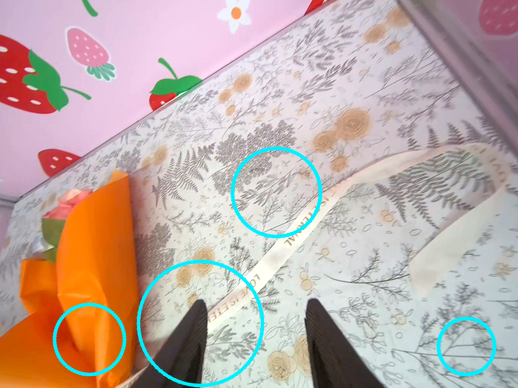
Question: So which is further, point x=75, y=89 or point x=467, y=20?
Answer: point x=75, y=89

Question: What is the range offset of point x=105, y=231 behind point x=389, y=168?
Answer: 6.7cm

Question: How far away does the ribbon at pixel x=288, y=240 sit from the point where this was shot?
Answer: 28.6cm

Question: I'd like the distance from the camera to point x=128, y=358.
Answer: 30.0cm

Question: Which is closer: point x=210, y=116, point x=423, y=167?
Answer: point x=423, y=167

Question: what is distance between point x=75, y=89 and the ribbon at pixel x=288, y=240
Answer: 53.8cm

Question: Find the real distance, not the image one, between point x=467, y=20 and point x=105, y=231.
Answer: 58.8cm

